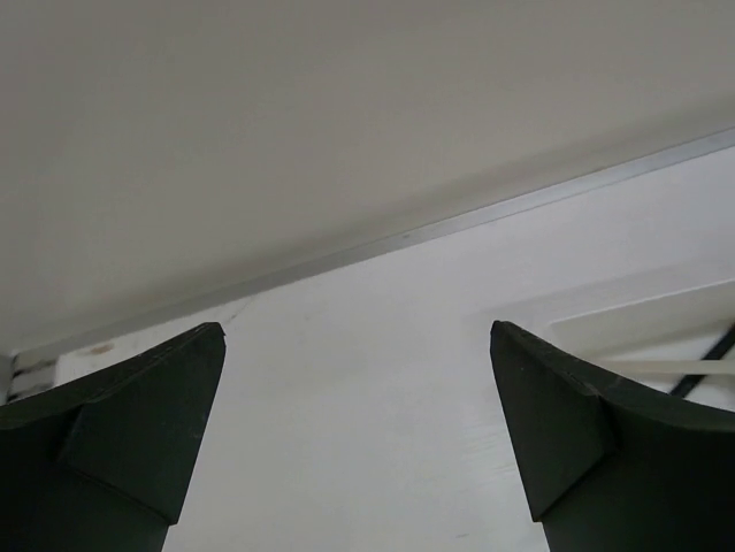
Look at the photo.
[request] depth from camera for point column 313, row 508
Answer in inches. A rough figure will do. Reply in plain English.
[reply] 15 inches or so.
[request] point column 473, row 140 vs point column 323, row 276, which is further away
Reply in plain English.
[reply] Point column 323, row 276 lies farther out.
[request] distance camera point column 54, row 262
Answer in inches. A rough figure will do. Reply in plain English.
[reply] The depth is 17 inches.
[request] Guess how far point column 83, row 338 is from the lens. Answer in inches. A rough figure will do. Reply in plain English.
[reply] Approximately 21 inches.
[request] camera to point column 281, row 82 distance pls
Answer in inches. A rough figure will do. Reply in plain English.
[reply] Its depth is about 12 inches.
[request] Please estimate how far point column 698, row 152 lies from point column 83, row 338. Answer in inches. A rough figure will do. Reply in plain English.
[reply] Looks like 28 inches.
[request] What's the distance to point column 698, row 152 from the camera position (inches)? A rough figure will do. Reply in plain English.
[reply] 18 inches or so.
